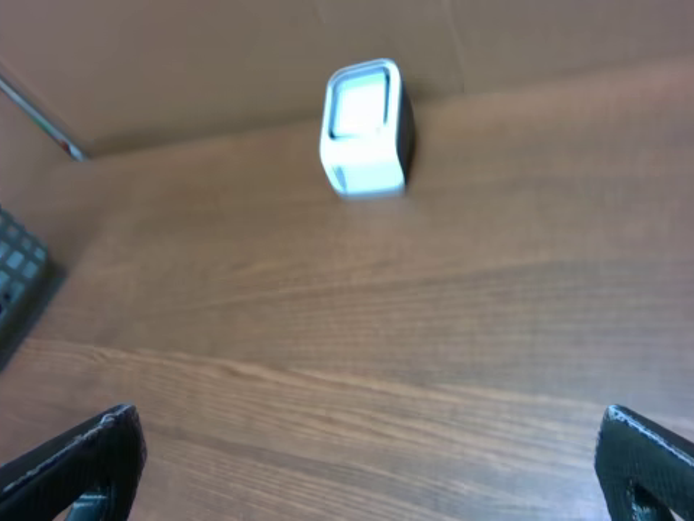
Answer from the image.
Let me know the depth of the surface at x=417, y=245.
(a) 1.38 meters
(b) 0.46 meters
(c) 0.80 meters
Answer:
b
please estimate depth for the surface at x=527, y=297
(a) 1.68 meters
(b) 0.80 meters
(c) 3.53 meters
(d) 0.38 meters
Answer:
d
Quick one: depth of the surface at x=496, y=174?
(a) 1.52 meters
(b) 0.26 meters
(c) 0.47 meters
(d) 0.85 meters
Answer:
c
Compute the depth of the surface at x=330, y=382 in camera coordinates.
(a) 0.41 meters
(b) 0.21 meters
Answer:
a
